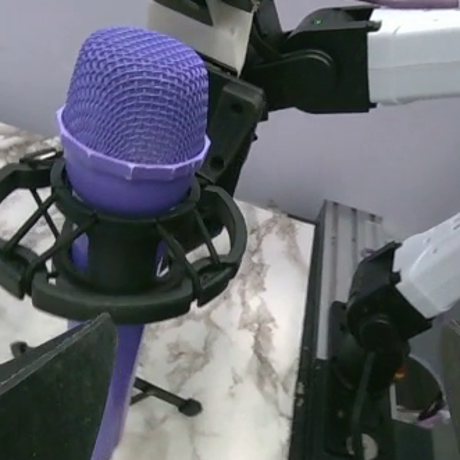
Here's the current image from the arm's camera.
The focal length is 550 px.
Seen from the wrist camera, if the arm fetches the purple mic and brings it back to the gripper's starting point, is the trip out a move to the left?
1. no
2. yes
2.
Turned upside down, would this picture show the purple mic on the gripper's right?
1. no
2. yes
2.
